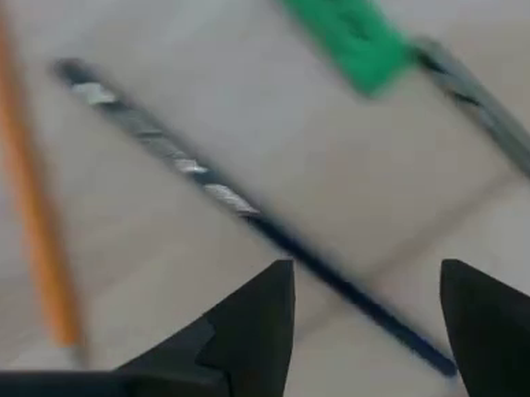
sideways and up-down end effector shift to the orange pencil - left by 10.6cm / up by 2.2cm
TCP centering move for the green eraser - left by 0.7cm / up by 6.1cm
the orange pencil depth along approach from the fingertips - 3.5cm
